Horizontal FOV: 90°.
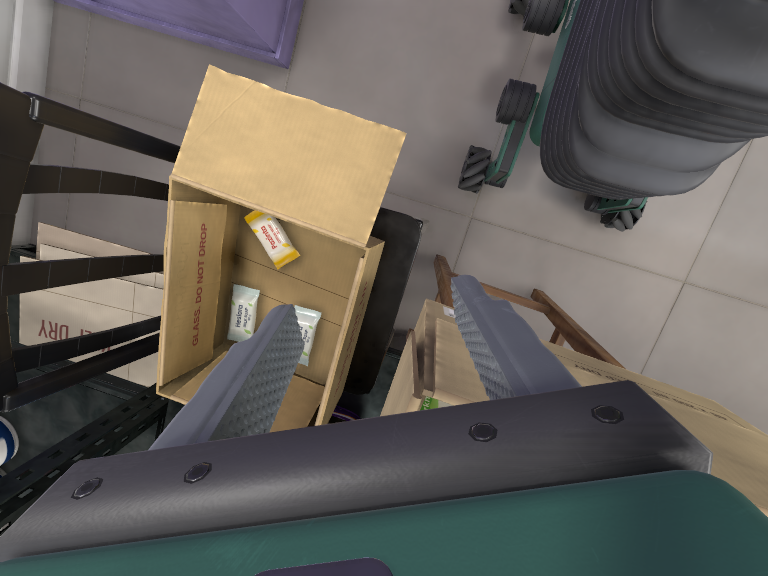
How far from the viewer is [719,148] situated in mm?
561

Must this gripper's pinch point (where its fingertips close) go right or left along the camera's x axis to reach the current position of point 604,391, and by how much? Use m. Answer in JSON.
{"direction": "right", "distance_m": 0.044}

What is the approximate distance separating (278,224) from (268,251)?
0.055 metres

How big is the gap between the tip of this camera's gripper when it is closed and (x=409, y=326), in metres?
1.051

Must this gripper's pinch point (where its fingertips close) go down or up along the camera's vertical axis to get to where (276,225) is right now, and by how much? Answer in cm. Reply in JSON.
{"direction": "up", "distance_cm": 13.1}

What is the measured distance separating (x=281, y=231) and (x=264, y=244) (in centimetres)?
4.2

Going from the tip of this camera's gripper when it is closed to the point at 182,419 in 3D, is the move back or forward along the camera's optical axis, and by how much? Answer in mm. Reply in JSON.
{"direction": "back", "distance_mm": 81}

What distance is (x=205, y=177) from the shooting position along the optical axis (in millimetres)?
546

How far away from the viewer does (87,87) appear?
120.4cm

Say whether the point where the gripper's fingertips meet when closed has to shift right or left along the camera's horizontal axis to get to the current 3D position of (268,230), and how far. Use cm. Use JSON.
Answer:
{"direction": "left", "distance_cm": 21.6}

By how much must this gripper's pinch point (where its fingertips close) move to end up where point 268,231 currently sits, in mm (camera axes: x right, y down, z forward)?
(-216, -120, 548)

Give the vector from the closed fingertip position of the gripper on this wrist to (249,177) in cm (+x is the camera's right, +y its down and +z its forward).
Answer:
(-18.6, -16.8, 35.8)

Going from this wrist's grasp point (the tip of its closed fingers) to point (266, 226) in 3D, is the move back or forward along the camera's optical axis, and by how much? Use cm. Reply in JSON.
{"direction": "forward", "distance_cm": 54.7}

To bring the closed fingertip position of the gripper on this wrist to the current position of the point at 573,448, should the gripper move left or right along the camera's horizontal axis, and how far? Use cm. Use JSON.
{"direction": "right", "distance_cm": 3.3}

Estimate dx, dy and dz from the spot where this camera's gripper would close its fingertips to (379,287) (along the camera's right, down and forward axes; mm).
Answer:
(-5, -13, 573)

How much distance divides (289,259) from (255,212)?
110 millimetres

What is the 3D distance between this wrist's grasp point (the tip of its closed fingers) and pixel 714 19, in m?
0.464

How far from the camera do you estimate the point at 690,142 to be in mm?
562

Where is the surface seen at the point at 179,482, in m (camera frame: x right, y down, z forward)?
(-0.035, 0.034, 0.067)

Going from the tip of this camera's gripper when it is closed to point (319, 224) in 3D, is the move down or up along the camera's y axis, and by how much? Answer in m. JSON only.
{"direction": "up", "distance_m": 0.101}
